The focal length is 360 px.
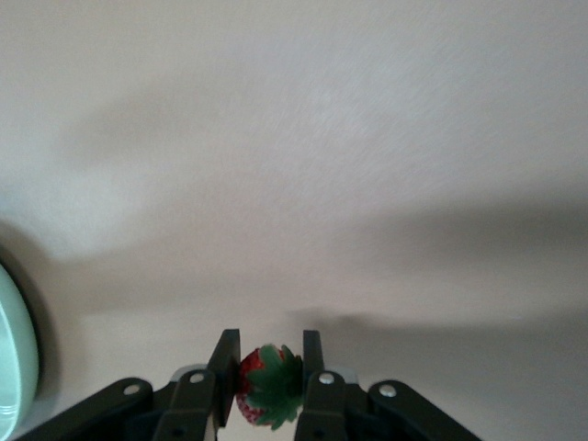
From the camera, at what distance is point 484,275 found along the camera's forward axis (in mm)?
162

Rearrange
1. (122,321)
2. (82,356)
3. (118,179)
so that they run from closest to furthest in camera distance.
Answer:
(118,179) < (122,321) < (82,356)

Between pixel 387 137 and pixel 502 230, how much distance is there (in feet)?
0.218

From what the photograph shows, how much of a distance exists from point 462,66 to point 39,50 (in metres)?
0.282

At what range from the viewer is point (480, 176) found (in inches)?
6.18

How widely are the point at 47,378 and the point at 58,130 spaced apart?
217 millimetres

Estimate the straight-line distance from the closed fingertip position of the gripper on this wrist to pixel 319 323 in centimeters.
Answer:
4.3

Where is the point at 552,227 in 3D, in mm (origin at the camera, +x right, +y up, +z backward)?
(109, -2, -149)

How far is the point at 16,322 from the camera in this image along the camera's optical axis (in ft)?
0.904

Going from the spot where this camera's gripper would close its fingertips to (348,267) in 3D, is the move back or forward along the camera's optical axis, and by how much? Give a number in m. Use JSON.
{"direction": "forward", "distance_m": 0.024}

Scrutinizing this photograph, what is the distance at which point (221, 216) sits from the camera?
0.701 ft

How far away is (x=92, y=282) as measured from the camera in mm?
270

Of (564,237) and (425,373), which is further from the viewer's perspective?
(425,373)

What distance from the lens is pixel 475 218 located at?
161 millimetres

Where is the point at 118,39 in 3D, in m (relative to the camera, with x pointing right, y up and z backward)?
(-0.113, 0.116, -0.224)

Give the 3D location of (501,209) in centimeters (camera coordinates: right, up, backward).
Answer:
(9.0, 0.6, -15.6)

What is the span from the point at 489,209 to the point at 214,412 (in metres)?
0.138

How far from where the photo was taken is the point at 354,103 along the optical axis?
0.173 metres

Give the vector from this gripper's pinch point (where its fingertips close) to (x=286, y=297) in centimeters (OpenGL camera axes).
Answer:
(0.5, 1.6, -4.2)

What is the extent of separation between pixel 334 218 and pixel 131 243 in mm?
148

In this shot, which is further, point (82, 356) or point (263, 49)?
point (82, 356)

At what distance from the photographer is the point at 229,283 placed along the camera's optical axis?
21.9cm

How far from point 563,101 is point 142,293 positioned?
0.261 m

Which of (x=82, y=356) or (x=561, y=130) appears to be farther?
(x=82, y=356)

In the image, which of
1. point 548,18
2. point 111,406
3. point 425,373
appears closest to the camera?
point 111,406

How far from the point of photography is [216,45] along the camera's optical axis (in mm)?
198

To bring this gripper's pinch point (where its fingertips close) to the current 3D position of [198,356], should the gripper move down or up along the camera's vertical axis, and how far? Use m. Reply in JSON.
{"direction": "down", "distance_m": 0.031}
